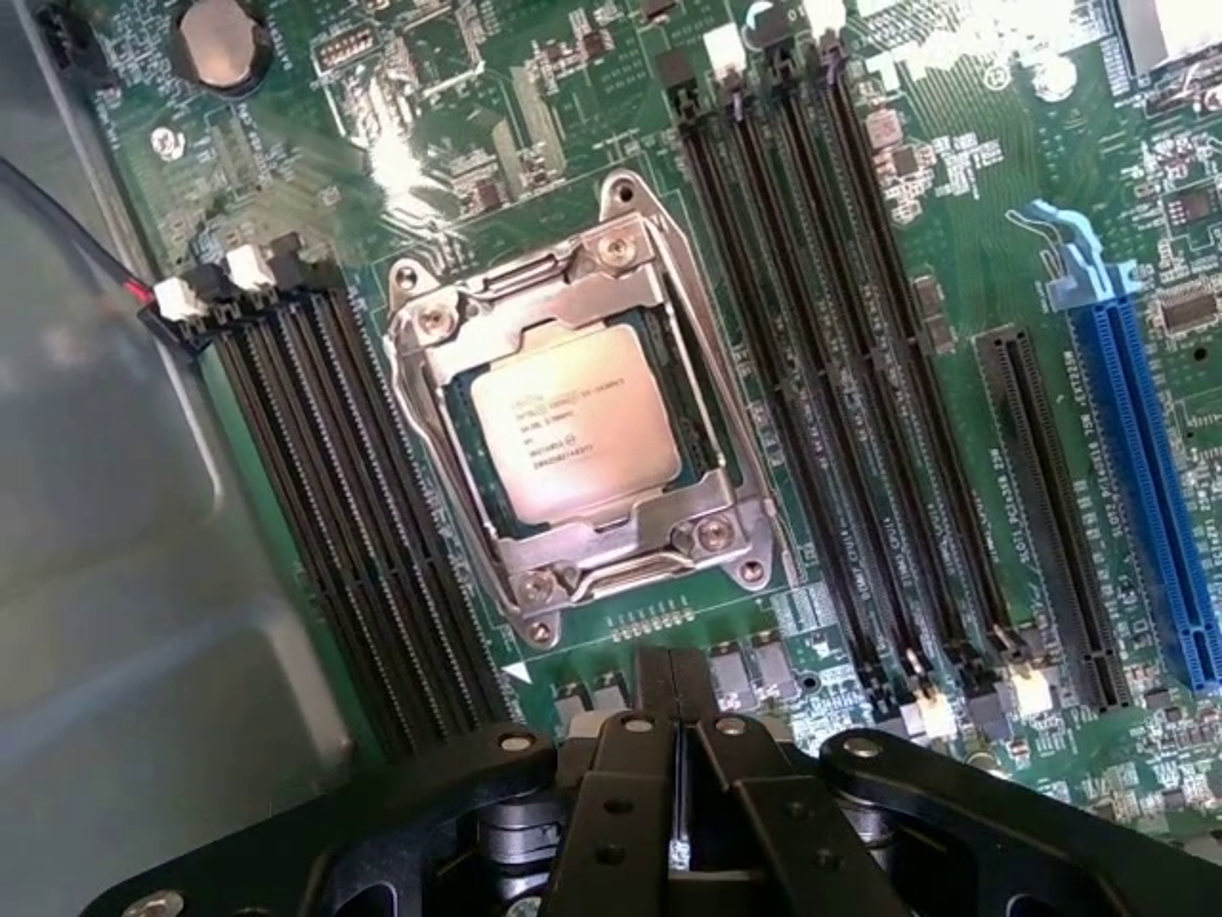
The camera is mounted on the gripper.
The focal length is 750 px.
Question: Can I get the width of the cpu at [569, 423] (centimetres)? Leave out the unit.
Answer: 4.3

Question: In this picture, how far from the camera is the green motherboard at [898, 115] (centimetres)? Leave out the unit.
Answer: 16.3

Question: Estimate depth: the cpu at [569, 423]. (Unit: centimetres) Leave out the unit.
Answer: 17.7

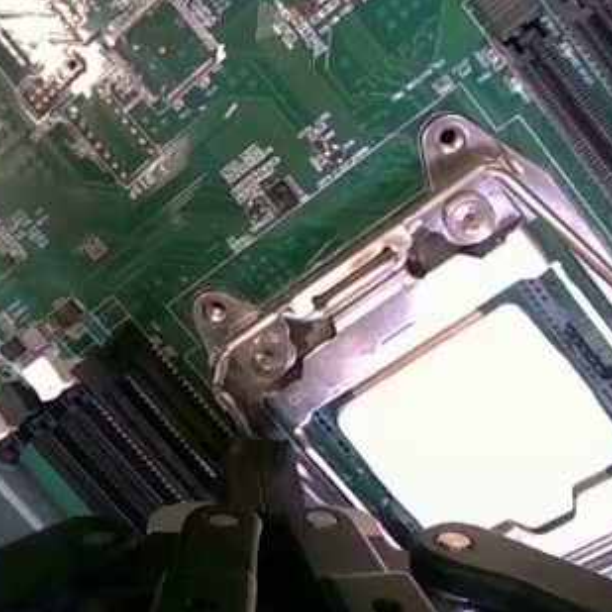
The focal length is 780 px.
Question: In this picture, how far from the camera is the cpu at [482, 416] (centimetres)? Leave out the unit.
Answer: 14.8

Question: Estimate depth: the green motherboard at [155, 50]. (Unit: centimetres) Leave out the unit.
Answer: 14.8

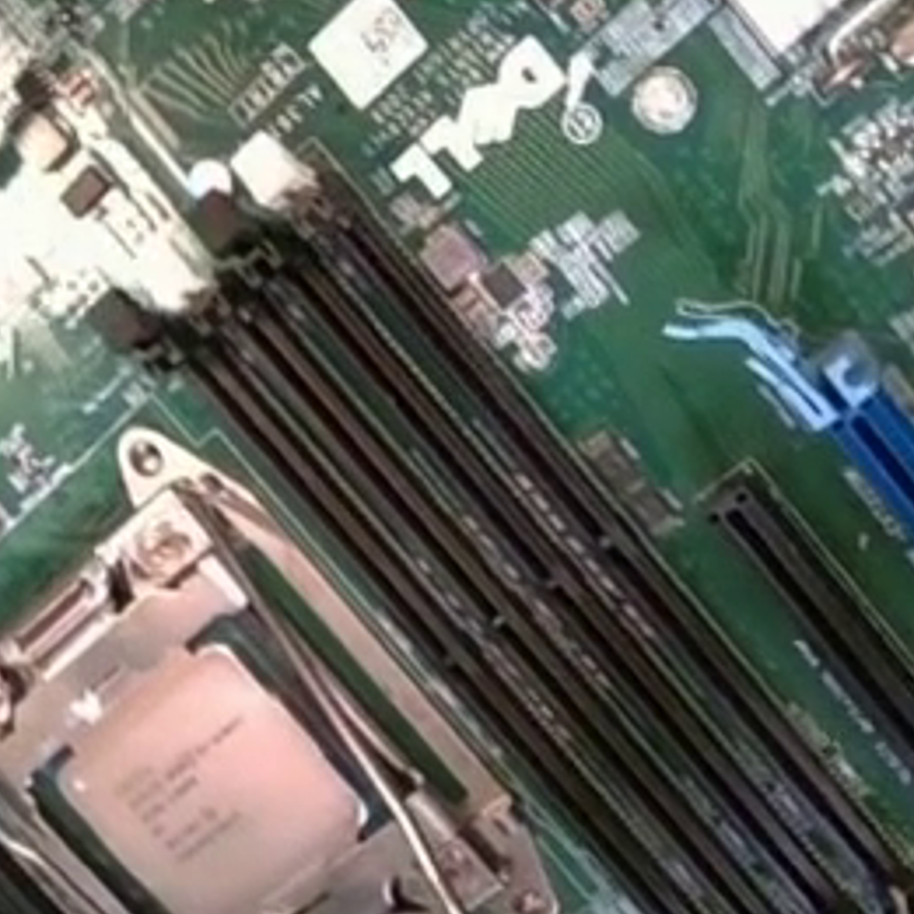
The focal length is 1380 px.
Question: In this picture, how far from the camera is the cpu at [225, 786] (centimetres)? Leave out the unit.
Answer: 22.5

